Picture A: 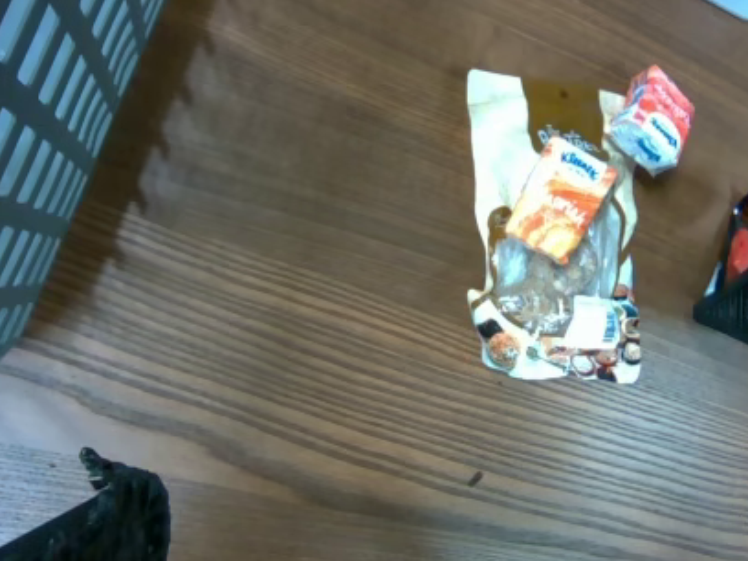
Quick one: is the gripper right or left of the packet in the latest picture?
left
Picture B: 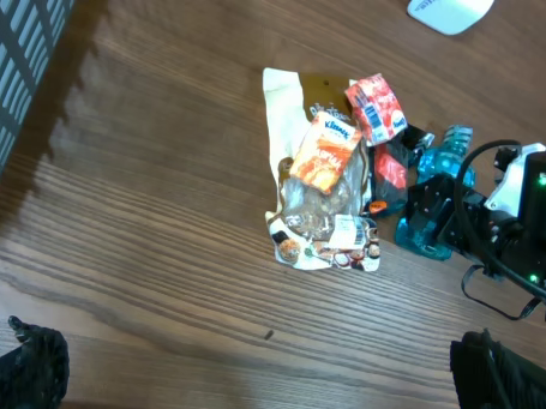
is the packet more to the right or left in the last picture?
right
